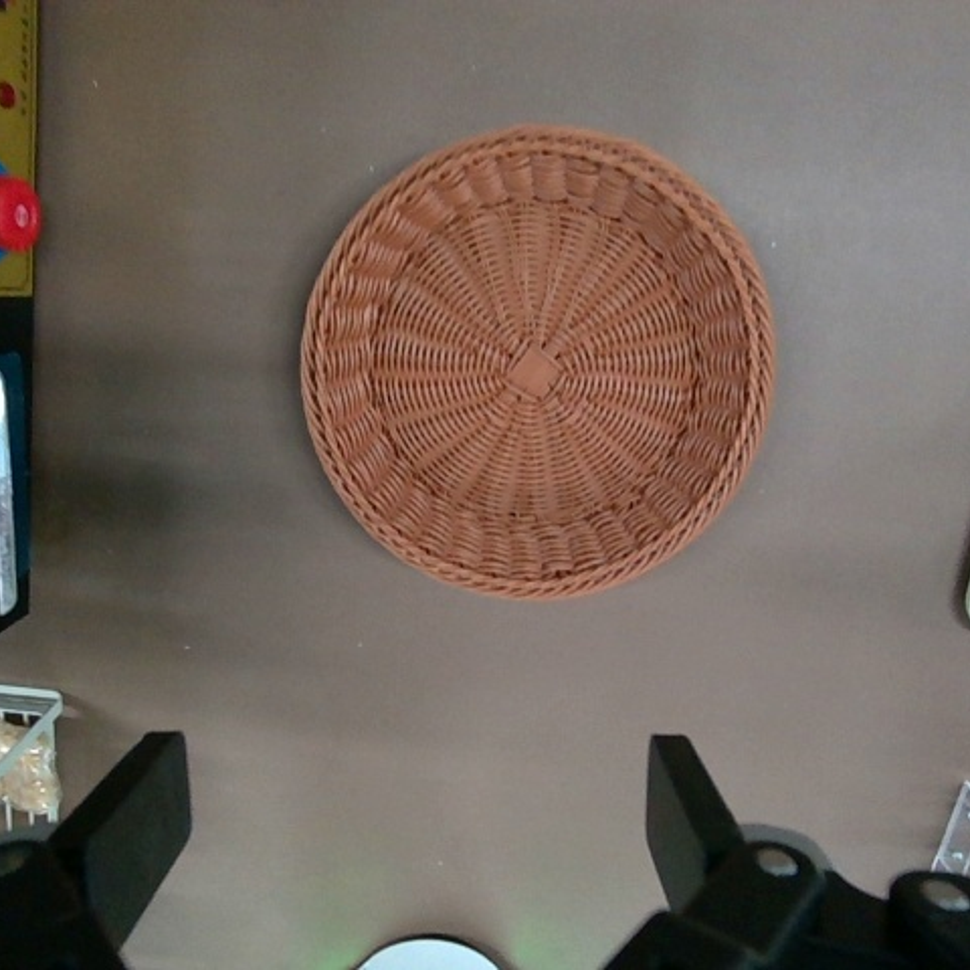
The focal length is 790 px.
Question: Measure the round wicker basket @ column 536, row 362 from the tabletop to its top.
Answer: roughly 0.060 m

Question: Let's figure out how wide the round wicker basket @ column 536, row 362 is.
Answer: roughly 0.294 m

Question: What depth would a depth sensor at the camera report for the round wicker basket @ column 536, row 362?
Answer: roughly 0.526 m

